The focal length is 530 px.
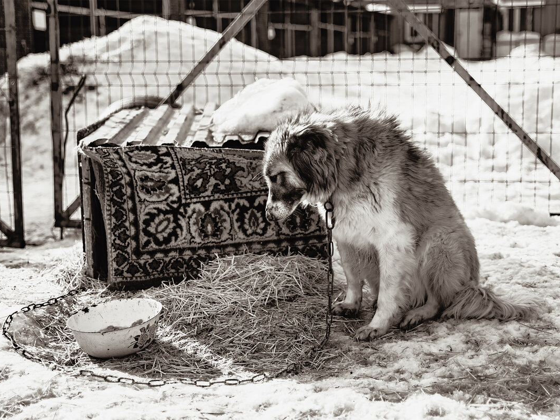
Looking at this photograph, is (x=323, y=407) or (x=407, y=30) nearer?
(x=323, y=407)

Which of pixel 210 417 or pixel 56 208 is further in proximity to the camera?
pixel 56 208

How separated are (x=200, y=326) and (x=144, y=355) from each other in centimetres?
48

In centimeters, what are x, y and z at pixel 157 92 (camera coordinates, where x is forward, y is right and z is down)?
(1058, -245, -235)

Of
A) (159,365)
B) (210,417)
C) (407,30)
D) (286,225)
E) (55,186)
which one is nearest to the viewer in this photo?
(210,417)

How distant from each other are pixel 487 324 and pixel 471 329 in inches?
4.8

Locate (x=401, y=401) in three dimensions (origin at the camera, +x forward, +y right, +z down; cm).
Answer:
(252, 57, 90)

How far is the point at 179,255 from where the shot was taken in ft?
13.6

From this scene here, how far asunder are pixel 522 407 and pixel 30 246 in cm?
508

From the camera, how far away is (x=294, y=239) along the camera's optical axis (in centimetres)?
439

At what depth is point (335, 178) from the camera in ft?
10.7

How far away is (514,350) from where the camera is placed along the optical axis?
10.0 ft

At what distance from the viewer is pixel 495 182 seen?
7.04 metres

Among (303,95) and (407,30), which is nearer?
(303,95)

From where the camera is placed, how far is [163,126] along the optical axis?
16.2 ft

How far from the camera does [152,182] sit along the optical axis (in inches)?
159

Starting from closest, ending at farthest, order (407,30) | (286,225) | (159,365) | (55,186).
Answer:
(159,365), (286,225), (55,186), (407,30)

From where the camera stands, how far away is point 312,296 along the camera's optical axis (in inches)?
158

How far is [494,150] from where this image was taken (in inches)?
320

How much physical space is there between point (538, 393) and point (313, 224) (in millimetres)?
2209

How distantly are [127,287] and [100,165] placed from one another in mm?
956

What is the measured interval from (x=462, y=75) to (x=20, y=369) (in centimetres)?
440

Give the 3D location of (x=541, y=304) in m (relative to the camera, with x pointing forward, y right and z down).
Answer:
(3.63, 1.76, 0.64)
